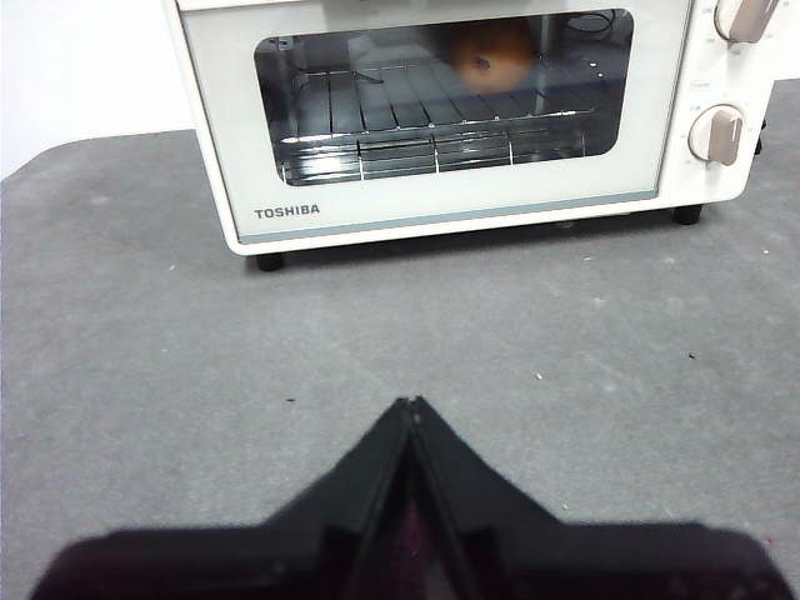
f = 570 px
From the wrist cam's point of view, where is the oven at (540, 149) relative to the gripper's aim, horizontally and vertically? Answer in a sentence. -> The gripper is lined up with the oven once it moves 8.6 cm to the right and 3.3 cm up.
depth of the oven
Answer in a sentence. -> The estimated depth of the oven from the camera is 37.7 cm.
